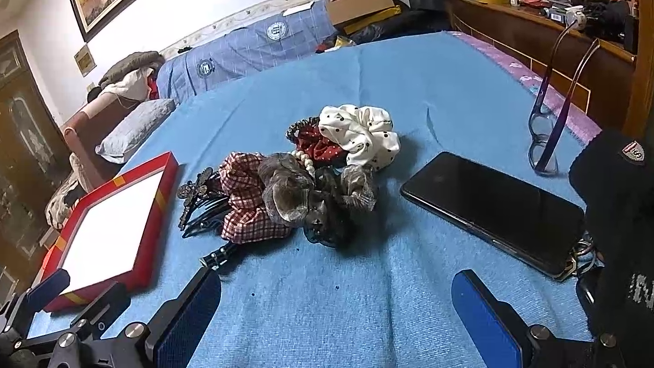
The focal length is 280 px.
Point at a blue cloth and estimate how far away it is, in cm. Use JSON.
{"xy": [341, 354], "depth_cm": 16.4}
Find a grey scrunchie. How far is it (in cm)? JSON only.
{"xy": [290, 189], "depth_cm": 21.5}
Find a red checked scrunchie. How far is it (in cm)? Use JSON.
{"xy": [249, 203], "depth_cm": 24.4}
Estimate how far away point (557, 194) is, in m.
0.206
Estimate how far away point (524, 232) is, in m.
0.182
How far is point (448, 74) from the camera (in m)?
0.438
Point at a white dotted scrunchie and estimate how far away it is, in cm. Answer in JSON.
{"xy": [363, 138], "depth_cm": 25.5}
